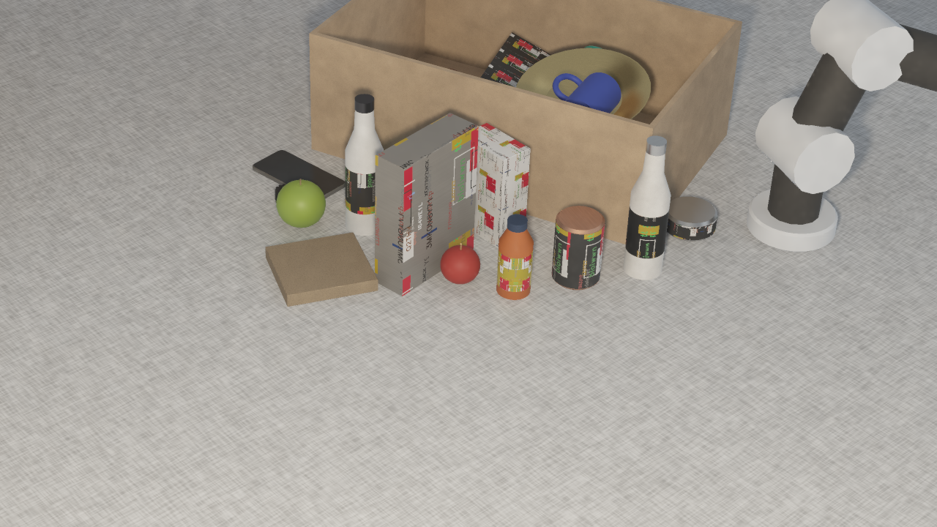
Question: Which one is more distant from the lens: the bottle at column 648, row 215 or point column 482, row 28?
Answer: Point column 482, row 28

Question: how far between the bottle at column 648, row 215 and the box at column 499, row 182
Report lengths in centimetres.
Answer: 23 cm

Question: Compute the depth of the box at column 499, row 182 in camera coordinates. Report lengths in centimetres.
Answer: 269 cm

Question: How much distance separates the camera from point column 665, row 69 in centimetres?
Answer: 305 cm

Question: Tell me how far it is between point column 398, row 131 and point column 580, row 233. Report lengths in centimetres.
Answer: 42 cm

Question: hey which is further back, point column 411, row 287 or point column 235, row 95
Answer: Point column 235, row 95

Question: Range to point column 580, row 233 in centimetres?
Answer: 261 cm

